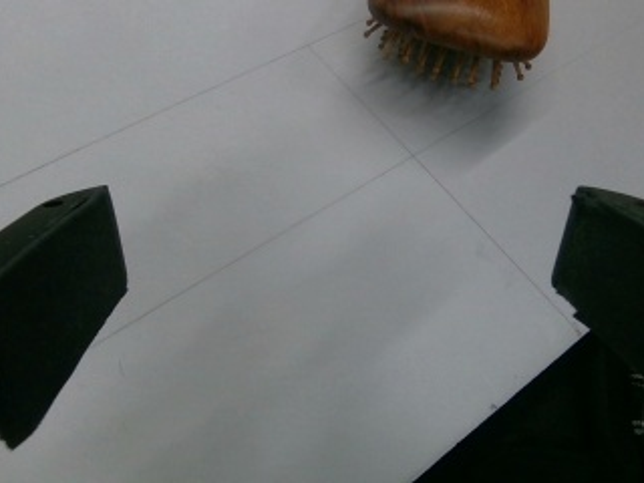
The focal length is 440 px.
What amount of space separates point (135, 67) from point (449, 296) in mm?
201

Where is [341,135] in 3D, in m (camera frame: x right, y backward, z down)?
(0.009, -0.221, -0.053)

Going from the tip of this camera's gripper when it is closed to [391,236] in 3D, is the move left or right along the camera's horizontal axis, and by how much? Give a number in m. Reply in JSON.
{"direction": "right", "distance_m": 0.029}

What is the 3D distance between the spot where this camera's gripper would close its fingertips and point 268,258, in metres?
0.086

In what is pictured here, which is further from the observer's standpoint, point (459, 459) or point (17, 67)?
point (17, 67)

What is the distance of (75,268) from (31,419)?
0.078 feet

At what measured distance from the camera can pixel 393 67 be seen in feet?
0.804

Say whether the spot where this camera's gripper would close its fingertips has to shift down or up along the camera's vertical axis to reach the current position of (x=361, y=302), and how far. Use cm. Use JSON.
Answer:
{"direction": "down", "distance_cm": 3.0}

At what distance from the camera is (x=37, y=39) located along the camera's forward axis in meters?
0.240

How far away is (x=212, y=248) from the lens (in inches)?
7.46

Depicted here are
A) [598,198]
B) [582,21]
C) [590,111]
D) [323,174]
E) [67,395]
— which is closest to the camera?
[598,198]

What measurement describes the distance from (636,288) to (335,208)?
0.139 metres

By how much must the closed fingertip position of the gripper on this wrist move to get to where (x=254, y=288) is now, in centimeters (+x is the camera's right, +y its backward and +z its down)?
(-3.0, -7.5, 2.4)

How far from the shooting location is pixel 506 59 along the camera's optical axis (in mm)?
190

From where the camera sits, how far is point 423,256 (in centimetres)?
19.4

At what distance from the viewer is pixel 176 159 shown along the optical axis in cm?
20.9

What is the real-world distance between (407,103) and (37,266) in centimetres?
20.6

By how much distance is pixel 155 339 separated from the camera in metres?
0.171

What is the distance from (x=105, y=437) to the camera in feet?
0.505

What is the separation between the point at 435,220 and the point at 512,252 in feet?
0.119

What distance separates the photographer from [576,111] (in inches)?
9.31

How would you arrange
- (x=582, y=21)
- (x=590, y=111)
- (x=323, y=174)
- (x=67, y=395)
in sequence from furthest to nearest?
(x=582, y=21)
(x=590, y=111)
(x=323, y=174)
(x=67, y=395)

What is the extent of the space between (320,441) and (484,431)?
2.42 inches

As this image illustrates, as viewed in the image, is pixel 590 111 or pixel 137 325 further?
pixel 590 111

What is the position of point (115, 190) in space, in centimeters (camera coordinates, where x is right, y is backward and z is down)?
(-9.6, -19.9, -2.4)

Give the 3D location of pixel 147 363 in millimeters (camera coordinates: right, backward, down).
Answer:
(-67, -166, 47)

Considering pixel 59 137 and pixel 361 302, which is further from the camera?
pixel 59 137
